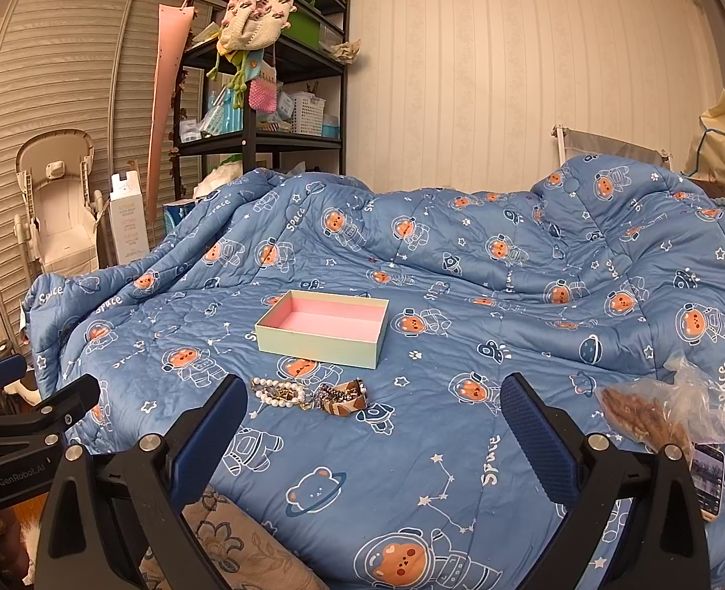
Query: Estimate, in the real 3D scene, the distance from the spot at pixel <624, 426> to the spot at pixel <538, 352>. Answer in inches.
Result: 8.4 inches
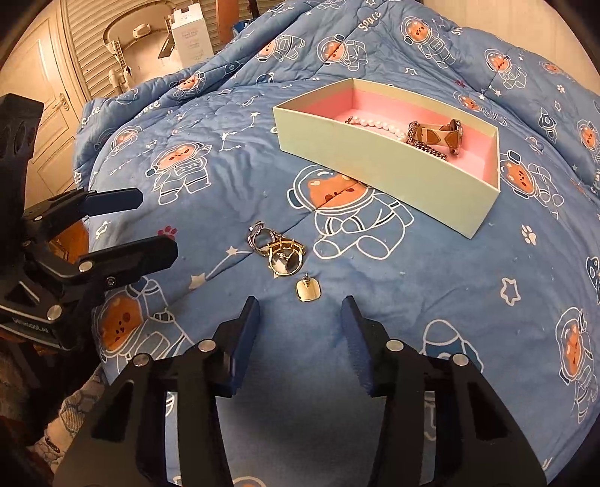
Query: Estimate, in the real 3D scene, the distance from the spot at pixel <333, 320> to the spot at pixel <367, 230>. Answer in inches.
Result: 2.6 inches
